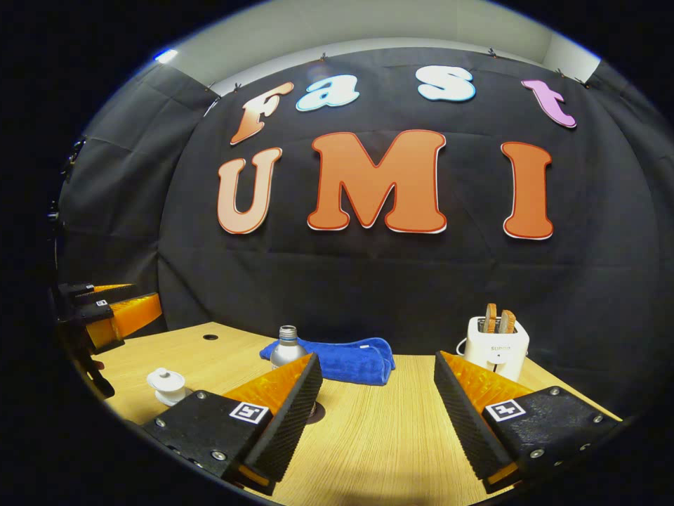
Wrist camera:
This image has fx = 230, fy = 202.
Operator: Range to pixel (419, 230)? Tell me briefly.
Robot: Pixel (419, 230) appears at a camera distance of 51.9 centimetres.
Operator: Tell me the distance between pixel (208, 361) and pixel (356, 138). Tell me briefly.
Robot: Pixel (208, 361) and pixel (356, 138) are 81.5 centimetres apart.
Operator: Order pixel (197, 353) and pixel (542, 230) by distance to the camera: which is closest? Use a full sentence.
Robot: Of pixel (197, 353) and pixel (542, 230), the lower depth value goes to pixel (542, 230).
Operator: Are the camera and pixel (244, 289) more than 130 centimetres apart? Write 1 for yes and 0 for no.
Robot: 0
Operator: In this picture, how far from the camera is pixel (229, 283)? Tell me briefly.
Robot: Pixel (229, 283) is at a depth of 74.6 centimetres.
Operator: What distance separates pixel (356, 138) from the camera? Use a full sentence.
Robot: In this image, the depth of pixel (356, 138) is roughly 57.6 centimetres.
